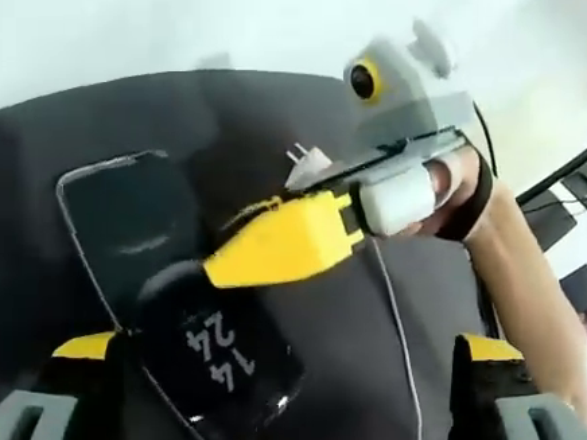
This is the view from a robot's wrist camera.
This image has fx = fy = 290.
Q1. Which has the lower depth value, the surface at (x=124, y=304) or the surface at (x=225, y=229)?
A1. the surface at (x=124, y=304)

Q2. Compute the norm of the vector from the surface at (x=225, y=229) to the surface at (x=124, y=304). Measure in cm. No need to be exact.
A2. 8 cm

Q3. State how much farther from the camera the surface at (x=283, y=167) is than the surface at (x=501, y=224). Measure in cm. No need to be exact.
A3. 8 cm

